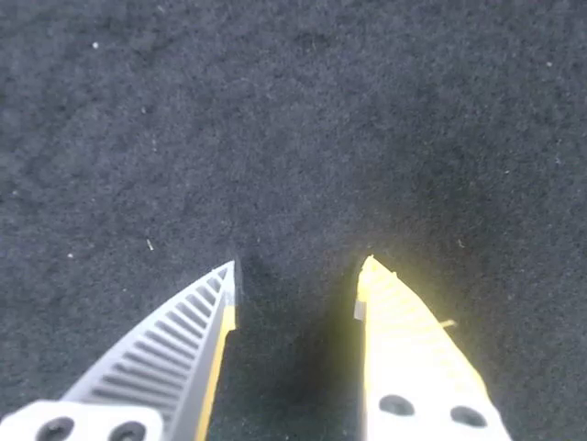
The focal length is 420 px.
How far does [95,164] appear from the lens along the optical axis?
0.110m

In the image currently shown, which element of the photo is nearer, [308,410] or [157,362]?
[157,362]

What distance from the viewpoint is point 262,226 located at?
0.393 ft

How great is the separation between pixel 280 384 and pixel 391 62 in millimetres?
101

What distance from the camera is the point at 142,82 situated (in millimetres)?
107

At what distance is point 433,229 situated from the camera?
0.420 ft

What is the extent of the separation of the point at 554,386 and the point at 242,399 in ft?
0.361

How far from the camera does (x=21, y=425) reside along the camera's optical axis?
62mm

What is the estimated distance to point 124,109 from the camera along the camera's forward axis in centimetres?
10.8

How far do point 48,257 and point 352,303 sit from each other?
0.287 ft

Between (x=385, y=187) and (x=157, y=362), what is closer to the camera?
(x=157, y=362)

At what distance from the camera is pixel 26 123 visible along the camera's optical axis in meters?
0.106

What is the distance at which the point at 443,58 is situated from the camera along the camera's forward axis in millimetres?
118

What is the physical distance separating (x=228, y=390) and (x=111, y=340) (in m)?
0.038

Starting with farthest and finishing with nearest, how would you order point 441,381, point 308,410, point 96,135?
point 308,410, point 96,135, point 441,381

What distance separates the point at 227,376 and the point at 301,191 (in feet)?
0.199

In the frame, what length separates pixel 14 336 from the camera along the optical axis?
0.117 m

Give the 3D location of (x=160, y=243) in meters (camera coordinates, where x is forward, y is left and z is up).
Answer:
(0.117, 0.034, -0.008)

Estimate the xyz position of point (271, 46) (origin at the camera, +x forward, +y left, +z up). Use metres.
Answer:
(0.110, 0.003, 0.044)

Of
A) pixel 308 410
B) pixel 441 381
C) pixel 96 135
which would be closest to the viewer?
pixel 441 381

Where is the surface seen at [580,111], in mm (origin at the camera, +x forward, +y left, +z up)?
(128, -91, 32)

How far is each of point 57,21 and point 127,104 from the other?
24 millimetres
